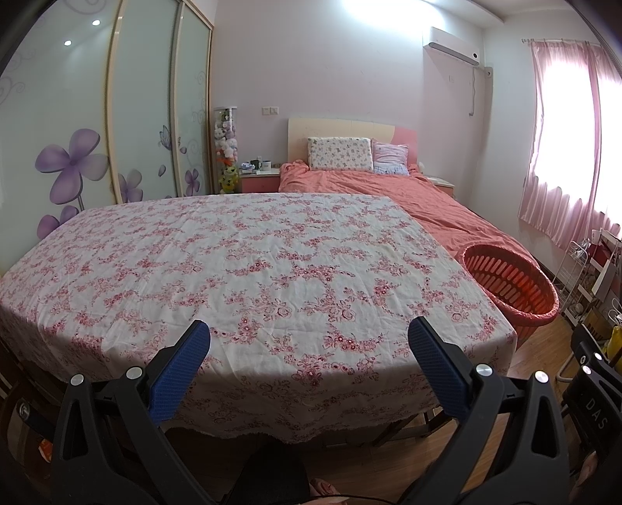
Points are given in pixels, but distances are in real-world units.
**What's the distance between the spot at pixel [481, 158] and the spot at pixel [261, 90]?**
~299.4 centimetres.

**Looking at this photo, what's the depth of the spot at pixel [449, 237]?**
~105.8 centimetres.

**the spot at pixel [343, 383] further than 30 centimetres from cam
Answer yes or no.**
No.

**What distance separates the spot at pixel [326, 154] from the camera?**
~228.3 centimetres.

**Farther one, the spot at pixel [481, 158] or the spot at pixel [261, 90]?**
The spot at pixel [481, 158].

